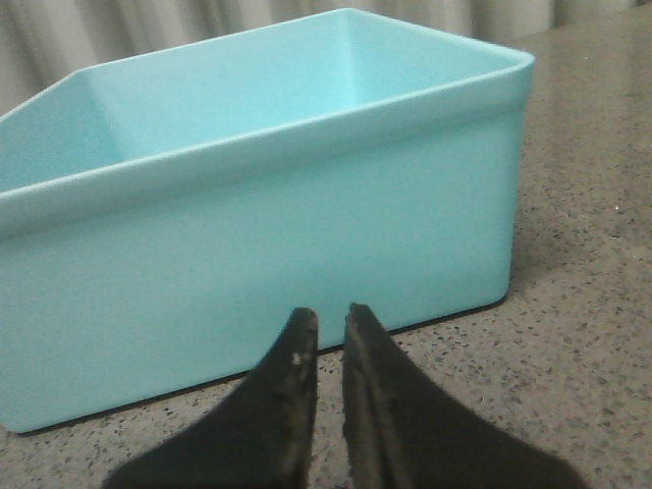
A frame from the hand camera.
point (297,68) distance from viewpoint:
0.45 m.
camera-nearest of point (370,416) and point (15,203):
Point (370,416).
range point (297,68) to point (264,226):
0.30 m.
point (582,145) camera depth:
0.35 m.
